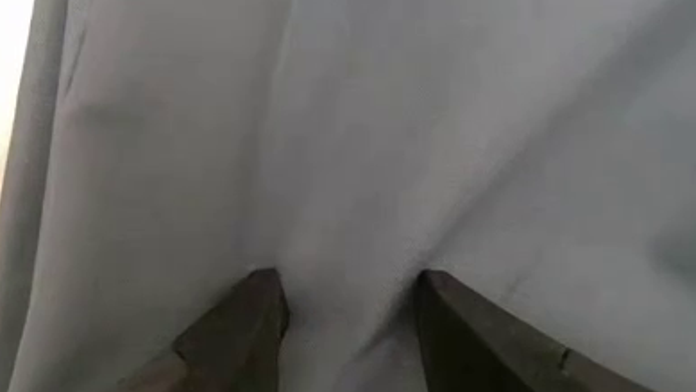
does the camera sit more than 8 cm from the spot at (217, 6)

Yep.

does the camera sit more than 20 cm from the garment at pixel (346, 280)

Nope.

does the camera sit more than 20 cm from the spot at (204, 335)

Nope.

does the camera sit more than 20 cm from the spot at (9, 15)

Nope.

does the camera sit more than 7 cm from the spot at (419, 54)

Yep.

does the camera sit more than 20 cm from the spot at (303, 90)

Nope.

